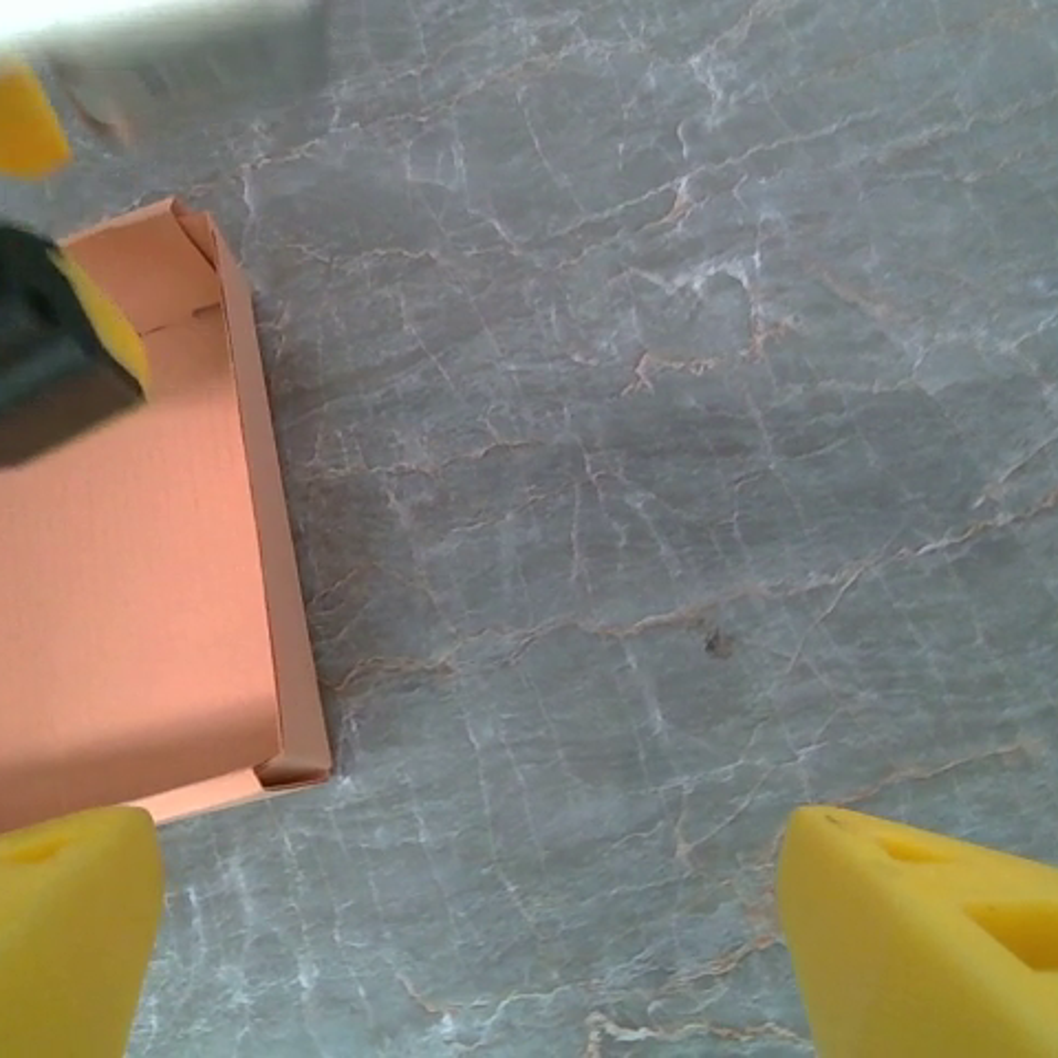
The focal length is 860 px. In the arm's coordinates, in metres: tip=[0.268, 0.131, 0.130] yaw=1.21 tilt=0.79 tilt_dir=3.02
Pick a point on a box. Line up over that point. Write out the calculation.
Box: pixel (51, 638)
Where the gripper would land: (581, 820)
Gap right in the picture ≈ -0.147 m
Gap up in the picture ≈ 0.048 m
Picture right, in the arm's axes = (cos(yaw), sin(yaw)) = (cos(1.21), sin(1.21)) = (0.353, 0.936)
Picture up, in the arm's axes = (-sin(yaw), cos(yaw)) = (-0.936, 0.353)
Move = gap right × picture right + gap up × picture up = -0.147 × (0.353, 0.936) + 0.048 × (-0.936, 0.353) = (-0.097, -0.121) m
Goal = tip + move = (0.268, 0.131) + (-0.097, -0.121) = (0.171, 0.010) m
Distance to move = √((-0.097)² + (-0.121)²) = 0.155 m
Lined up already (within 0.02 m)? 0.155 ≥ 0.02, so no
